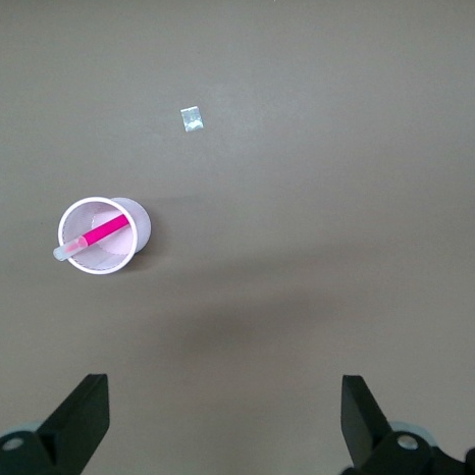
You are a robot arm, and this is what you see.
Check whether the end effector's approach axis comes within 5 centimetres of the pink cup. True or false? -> false
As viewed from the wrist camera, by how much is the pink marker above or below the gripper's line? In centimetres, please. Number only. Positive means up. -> +3.4
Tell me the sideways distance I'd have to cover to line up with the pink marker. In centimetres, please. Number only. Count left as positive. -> +17.4
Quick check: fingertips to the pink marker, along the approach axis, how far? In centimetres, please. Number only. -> 30.8
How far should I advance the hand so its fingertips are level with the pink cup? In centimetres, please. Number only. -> 30.6
